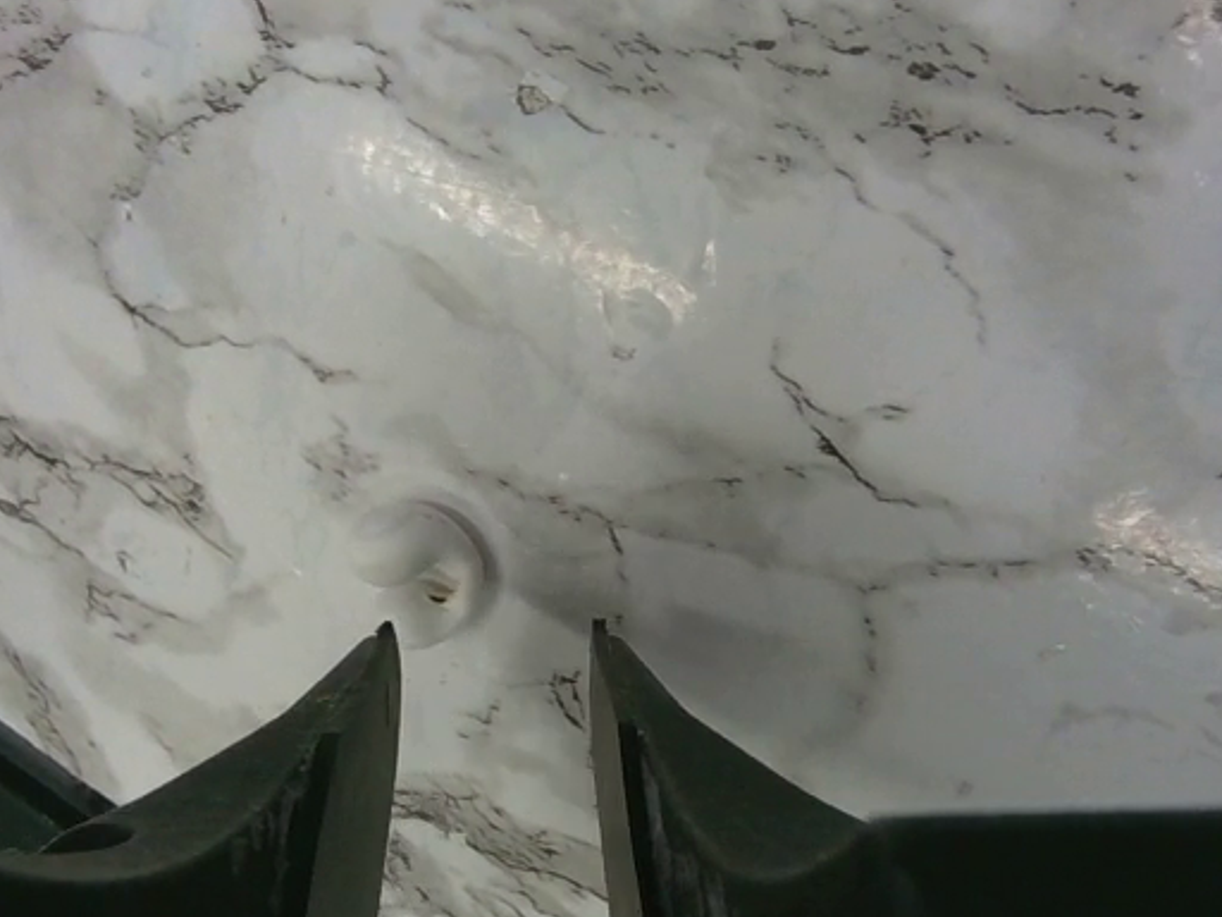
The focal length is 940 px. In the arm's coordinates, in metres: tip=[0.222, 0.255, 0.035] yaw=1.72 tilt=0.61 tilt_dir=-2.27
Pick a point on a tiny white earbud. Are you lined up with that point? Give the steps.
Tiny white earbud: pixel (416, 550)
Going straight down, the gripper lands at: (548, 596)
Offset right in the image: about -0.027 m
Offset up in the image: about 0.004 m
Image right, in the arm's axes = (cos(yaw), sin(yaw)) = (cos(1.72), sin(1.72)) = (-0.149, 0.989)
Image up, in the arm's axes = (-sin(yaw), cos(yaw)) = (-0.989, -0.149)
Move = offset right * image right + offset up * image up = -0.027 * (-0.149, 0.989) + 0.004 * (-0.989, -0.149) = (0.000, -0.027) m
New position = tip + move = (0.222, 0.255) + (0.000, -0.027) = (0.222, 0.228) m
Length of the move = sqrt(0.000^2 + (-0.027)^2) = 0.027 m
Lined up (within 0.02 m)? 0.027 >= 0.02, so no
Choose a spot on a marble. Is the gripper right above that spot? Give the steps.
Marble: pixel (819, 306)
Going straight down, the gripper lands at: (548, 596)
Offset right in the image: about 0.042 m
Offset up in the image: about 0.054 m
Image right, in the arm's axes = (cos(yaw), sin(yaw)) = (cos(1.72), sin(1.72)) = (-0.149, 0.989)
Image up, in the arm's axes = (-sin(yaw), cos(yaw)) = (-0.989, -0.149)
Move = offset right * image right + offset up * image up = 0.042 * (-0.149, 0.989) + 0.054 * (-0.989, -0.149) = (-0.060, 0.033) m
New position = tip + move = (0.222, 0.255) + (-0.060, 0.033) = (0.162, 0.288) m
Length of the move = sqrt((-0.060)^2 + 0.033^2) = 0.068 m
Lined up (within 0.02 m)? 0.068 >= 0.02, so no
